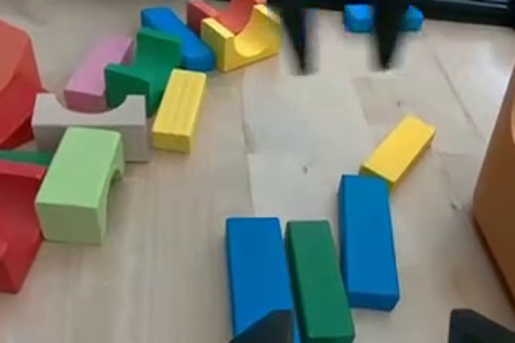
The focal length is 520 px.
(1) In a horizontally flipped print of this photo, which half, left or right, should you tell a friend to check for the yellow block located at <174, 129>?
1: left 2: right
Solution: 2
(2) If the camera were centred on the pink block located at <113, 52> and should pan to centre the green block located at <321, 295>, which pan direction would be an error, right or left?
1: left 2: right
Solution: 1
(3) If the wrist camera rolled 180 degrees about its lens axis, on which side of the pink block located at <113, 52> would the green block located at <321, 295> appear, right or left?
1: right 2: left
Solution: 2
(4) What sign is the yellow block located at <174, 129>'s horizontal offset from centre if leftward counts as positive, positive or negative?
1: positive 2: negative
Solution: 1
